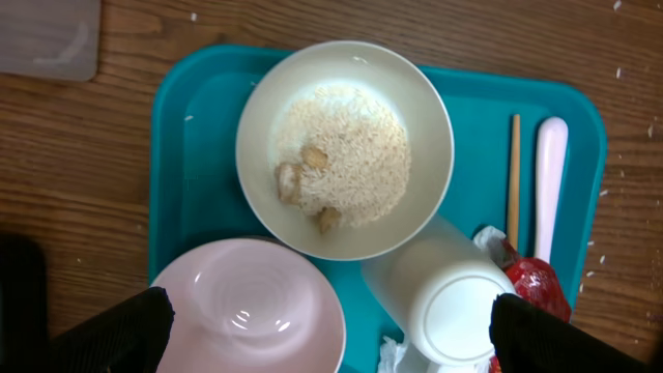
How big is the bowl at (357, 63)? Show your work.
True span ≈ 11.8 cm
Opposite edges: (344, 41), (344, 259)
Apparent span = 259 - 41 = 218 px
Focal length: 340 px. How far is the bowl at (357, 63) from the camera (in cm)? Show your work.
Depth = focal length * true span / apparent span = 340 * 11.8 / 218 = 18.4 cm
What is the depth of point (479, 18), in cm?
22.9
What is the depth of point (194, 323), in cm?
23.1
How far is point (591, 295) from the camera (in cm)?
26.9
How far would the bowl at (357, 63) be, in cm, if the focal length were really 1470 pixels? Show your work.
Depth = focal length * true span / apparent span = 1470 * 11.8 / 218 = 79.6 cm
